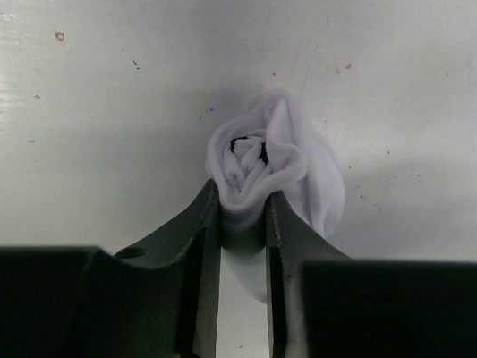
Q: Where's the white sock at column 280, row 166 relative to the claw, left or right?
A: right
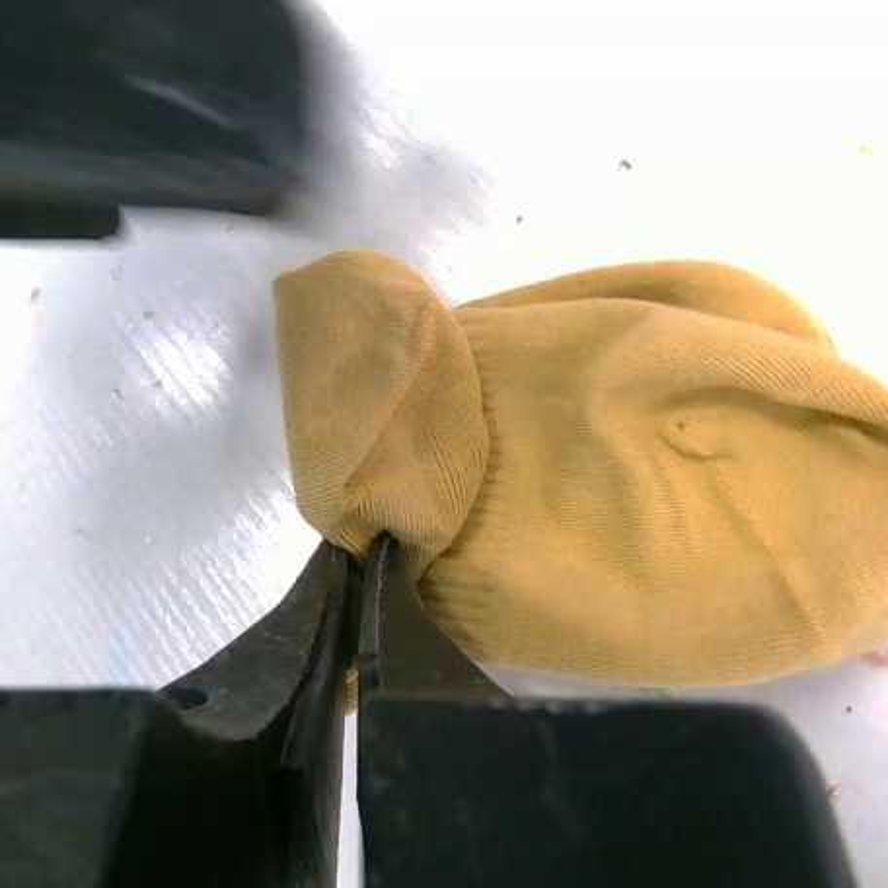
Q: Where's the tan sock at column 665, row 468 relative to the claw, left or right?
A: right
